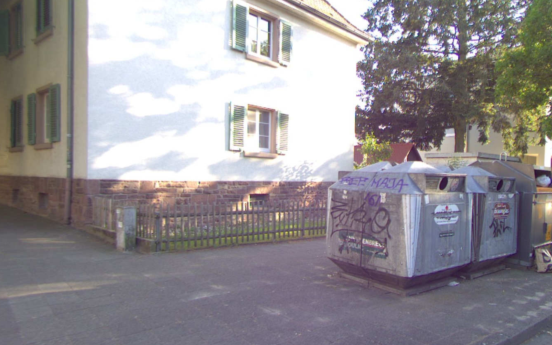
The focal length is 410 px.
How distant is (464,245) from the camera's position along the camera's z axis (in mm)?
5290

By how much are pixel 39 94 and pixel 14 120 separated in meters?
2.52

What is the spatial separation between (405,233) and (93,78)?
7.70 m

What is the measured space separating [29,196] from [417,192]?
11.4 metres

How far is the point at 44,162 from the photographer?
37.4ft

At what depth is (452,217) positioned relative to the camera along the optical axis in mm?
5097

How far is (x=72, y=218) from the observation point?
32.3 ft

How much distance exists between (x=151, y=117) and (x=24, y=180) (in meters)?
4.94

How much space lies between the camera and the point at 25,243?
24.9 ft

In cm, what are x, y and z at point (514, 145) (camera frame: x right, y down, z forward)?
(1590, -172, 2591)

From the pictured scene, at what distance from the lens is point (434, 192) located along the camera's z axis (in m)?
4.86

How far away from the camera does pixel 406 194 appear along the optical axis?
4724mm

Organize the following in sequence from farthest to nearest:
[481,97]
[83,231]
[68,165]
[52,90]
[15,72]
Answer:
[481,97] > [15,72] > [52,90] > [68,165] > [83,231]

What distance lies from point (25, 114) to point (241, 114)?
6.21 m

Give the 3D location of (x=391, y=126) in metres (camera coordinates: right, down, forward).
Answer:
(8.64, -3.32, 29.86)

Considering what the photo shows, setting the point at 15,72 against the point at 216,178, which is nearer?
the point at 216,178

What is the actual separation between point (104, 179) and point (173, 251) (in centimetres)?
326

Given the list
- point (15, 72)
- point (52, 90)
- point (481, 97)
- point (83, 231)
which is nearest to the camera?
point (83, 231)

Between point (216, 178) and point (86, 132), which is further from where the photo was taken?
point (216, 178)

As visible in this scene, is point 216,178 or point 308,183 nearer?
point 216,178

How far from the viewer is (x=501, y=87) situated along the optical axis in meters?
13.0

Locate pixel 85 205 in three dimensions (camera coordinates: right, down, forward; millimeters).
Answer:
(-4096, 701, 9302)

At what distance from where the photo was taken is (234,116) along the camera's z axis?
11.9 m
